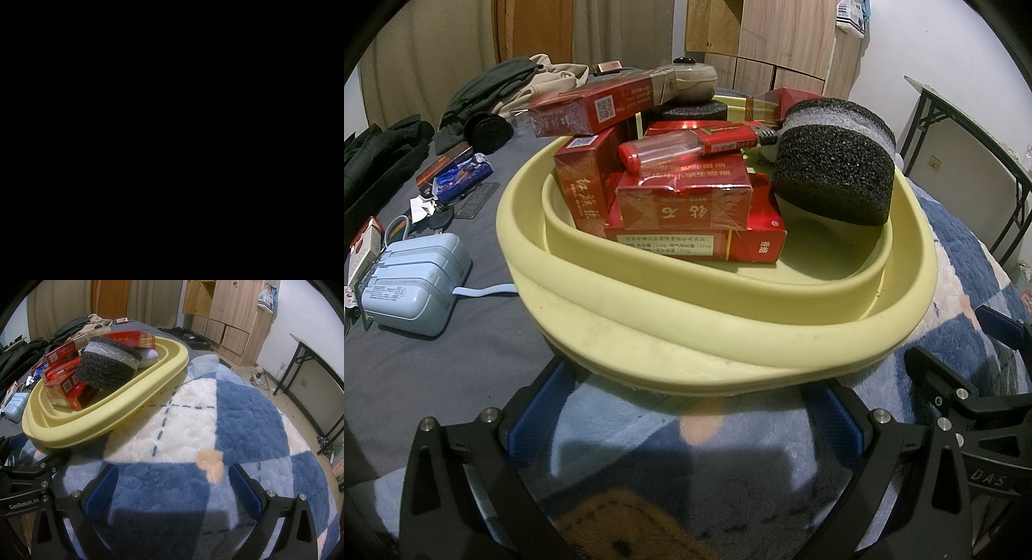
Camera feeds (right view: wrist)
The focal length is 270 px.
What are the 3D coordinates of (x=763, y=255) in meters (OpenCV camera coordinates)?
(0.035, -0.012, 0.118)

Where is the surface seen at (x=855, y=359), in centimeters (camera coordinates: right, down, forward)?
(4.7, 2.2, 6.1)

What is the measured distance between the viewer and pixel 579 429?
0.08m

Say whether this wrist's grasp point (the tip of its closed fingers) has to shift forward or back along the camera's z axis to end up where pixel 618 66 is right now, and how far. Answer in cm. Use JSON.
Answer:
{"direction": "forward", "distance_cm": 28.5}

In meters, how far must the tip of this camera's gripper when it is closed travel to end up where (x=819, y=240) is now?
0.09

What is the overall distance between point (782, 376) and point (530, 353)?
0.334 ft

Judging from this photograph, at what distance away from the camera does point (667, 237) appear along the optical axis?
4.36 inches

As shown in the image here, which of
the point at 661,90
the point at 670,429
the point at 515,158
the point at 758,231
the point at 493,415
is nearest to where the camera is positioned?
the point at 493,415

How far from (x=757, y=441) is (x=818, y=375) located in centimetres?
3.7

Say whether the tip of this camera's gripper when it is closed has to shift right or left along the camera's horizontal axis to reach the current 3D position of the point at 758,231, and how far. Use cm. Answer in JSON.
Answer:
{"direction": "right", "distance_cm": 3.1}

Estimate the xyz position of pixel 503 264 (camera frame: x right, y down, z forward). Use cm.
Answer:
(-11.0, -1.1, 13.3)

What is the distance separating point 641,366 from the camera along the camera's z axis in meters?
0.06

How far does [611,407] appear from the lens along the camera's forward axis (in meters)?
0.09

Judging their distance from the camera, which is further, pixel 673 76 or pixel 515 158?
pixel 515 158

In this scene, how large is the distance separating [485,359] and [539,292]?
61mm

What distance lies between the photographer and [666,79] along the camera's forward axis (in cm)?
13.1

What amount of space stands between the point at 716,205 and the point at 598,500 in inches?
4.58

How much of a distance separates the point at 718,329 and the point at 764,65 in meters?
1.86

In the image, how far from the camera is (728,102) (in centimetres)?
21.3

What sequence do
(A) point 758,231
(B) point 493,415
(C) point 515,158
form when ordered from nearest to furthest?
(B) point 493,415, (A) point 758,231, (C) point 515,158

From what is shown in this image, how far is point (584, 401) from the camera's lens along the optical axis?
0.09 m

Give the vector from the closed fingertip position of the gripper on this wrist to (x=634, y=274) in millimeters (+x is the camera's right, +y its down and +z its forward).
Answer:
(-17, -37, -39)

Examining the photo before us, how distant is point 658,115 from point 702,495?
7.65 inches

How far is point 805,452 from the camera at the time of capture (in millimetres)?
77

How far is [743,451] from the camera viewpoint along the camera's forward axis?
0.256 ft

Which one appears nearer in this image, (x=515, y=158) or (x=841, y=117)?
(x=841, y=117)

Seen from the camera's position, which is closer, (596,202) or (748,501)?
(748,501)
